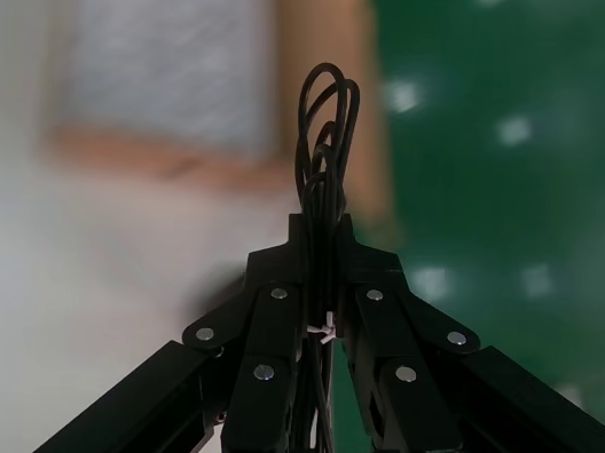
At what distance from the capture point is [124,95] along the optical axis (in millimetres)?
363

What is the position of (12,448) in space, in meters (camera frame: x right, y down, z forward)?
(-0.168, 0.129, 0.283)

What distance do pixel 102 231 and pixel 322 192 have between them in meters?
0.23

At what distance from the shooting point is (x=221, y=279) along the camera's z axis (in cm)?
36.7

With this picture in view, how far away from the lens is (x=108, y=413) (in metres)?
0.08

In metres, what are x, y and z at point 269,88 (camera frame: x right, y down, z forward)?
(-0.028, -0.119, 0.429)

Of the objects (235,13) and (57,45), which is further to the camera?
(235,13)

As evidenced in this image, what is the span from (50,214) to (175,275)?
9.1 centimetres

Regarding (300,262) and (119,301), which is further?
(119,301)

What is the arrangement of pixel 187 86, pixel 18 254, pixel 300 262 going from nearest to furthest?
pixel 300 262 → pixel 18 254 → pixel 187 86

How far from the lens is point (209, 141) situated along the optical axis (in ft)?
1.28

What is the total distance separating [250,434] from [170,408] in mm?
17

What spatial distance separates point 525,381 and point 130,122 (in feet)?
1.09

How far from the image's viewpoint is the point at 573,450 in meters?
0.07

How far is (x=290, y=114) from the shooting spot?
1.325 ft

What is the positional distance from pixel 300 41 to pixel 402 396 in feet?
1.24

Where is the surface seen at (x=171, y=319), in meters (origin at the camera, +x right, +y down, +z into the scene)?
(-0.091, 0.064, 0.343)

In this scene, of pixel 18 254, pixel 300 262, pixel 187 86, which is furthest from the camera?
pixel 187 86

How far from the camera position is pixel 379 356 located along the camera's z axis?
3.67 inches

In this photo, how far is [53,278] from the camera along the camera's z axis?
12.31 inches

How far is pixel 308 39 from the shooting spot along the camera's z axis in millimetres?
418

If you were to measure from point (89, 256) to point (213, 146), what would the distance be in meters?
0.13

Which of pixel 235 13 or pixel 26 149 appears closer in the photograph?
pixel 26 149
